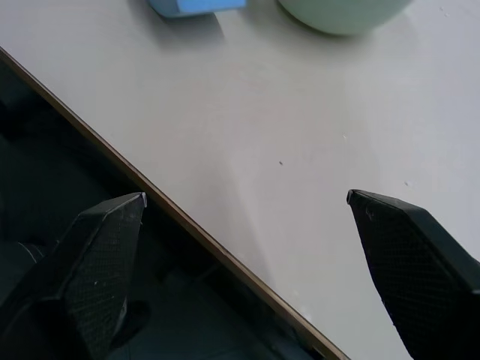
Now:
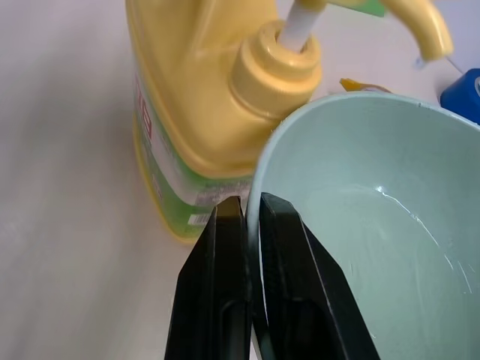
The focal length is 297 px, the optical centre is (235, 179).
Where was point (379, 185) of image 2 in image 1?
out of view
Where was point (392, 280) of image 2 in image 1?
out of view
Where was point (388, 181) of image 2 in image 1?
out of view
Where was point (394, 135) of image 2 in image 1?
out of view
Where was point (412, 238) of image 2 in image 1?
out of view
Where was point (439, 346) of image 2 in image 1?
out of view
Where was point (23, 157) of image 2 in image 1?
out of view
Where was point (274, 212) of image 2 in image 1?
on the gripper
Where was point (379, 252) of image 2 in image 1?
out of view
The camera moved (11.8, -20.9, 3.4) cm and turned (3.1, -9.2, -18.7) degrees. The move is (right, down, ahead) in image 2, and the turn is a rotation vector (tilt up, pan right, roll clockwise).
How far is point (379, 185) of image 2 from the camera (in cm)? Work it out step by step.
Match in image 1: out of view, so can't triangulate
Estimated depth ≈ 14.6 cm
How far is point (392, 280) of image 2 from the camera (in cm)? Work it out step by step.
Match in image 1: out of view, so can't triangulate
Estimated depth ≈ 13.3 cm
